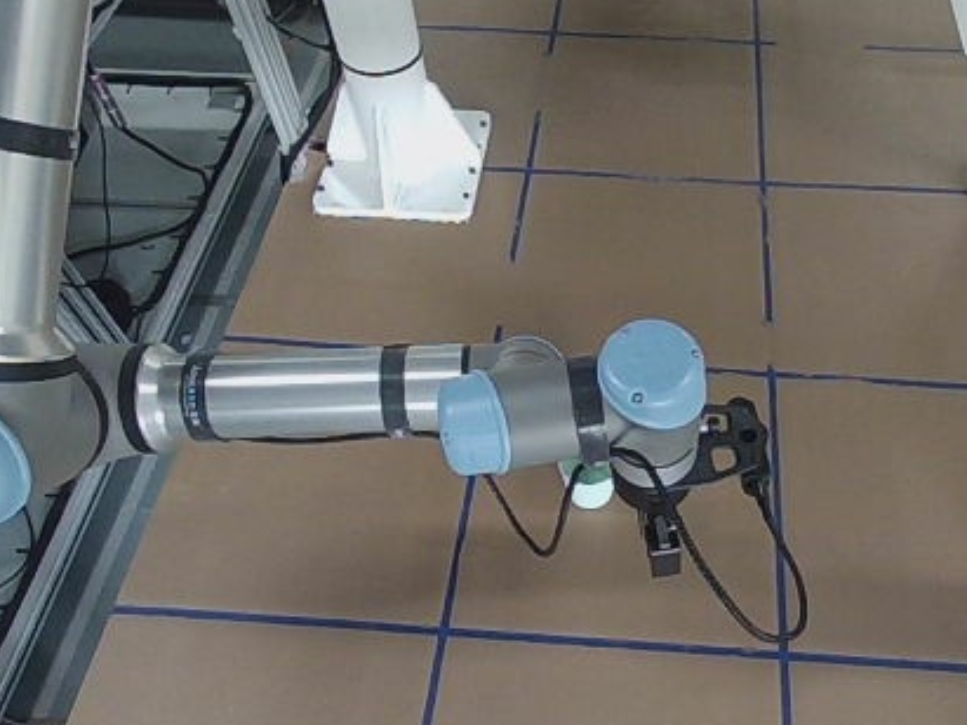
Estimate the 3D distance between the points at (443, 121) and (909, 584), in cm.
98.0
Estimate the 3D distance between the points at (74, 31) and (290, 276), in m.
0.794
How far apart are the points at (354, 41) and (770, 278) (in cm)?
70.2
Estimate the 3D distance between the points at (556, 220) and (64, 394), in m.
0.896
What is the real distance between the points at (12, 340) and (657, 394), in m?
0.432
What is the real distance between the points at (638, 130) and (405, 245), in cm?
47.4
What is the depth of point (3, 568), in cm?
183.9
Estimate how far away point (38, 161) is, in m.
0.567
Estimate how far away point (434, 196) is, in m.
1.428
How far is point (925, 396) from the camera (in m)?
1.218
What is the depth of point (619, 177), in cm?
147.5
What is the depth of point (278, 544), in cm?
108.8
